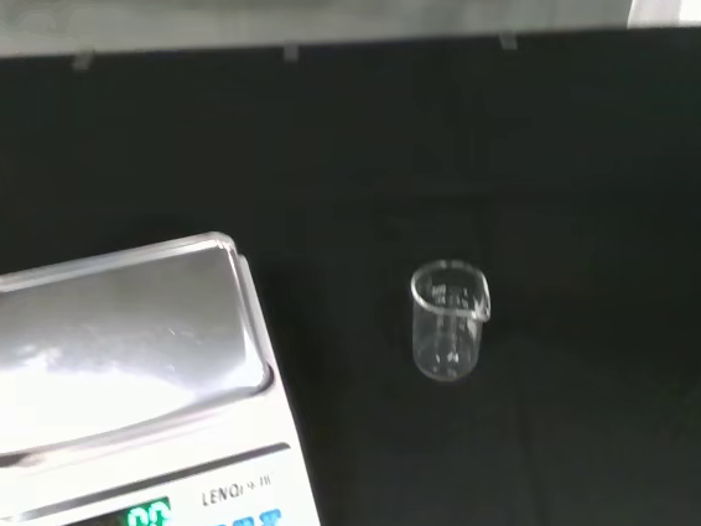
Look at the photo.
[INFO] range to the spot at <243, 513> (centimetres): 44.6
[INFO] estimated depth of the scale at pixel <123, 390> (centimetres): 47.3
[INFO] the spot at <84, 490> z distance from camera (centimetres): 44.5
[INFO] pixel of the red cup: no red cup in this image
